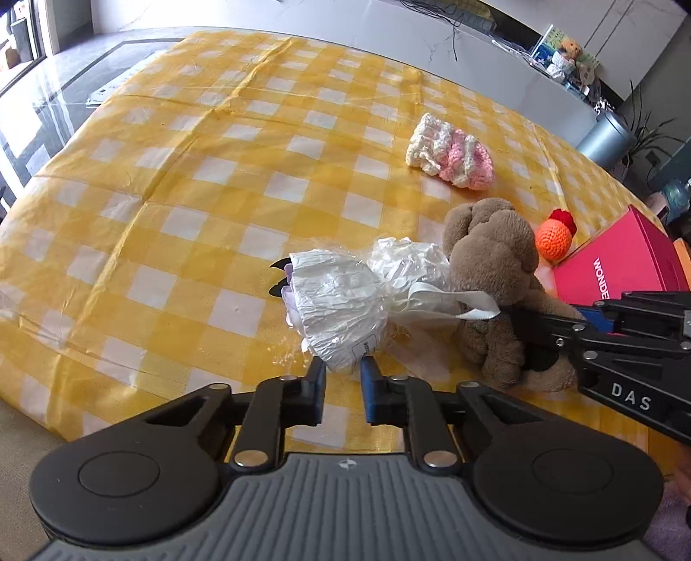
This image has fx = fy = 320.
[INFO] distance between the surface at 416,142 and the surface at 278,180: 13.2 cm
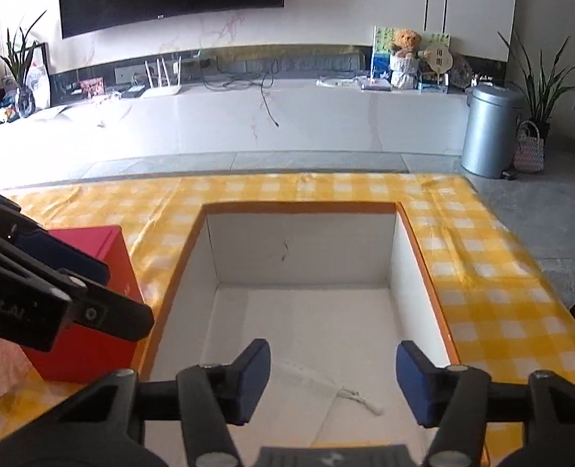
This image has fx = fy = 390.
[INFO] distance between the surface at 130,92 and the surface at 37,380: 183.1 cm
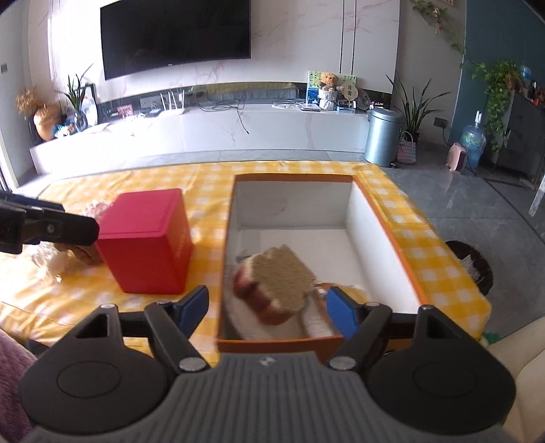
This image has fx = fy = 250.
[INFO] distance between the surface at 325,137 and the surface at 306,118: 20.6 cm
